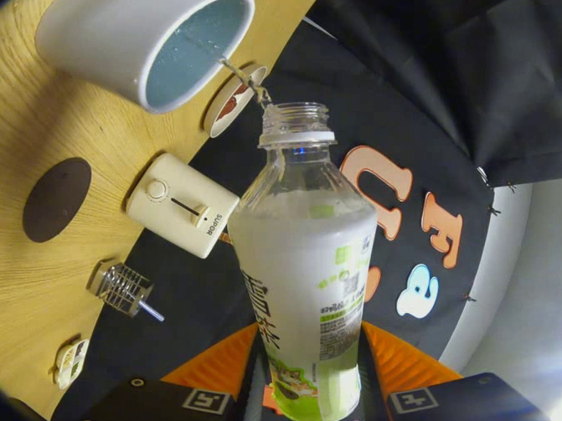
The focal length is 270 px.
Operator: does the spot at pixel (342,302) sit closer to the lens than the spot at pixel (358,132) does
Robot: yes
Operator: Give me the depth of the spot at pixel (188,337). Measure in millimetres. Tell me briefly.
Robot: 498 millimetres or so.
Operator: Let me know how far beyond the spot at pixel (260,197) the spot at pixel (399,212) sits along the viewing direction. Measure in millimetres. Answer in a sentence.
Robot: That's about 659 millimetres.
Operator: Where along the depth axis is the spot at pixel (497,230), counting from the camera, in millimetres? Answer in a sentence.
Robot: It's about 1121 millimetres away.
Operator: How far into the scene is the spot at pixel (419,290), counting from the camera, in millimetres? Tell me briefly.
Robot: About 755 millimetres.
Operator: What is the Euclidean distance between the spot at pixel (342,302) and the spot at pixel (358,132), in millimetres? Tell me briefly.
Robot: Roughly 732 millimetres in a straight line.
